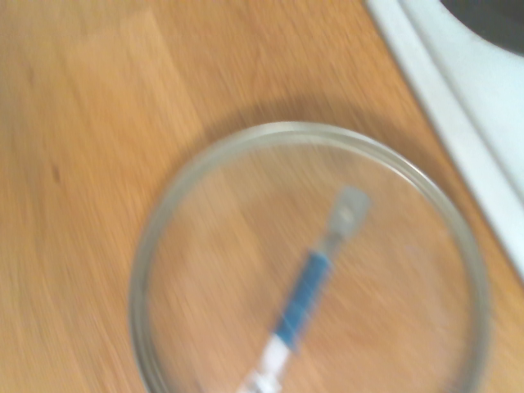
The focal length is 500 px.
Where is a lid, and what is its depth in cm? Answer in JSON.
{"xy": [397, 323], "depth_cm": 23.4}
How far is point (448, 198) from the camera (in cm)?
23.0
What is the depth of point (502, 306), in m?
0.233
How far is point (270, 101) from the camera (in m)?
0.256
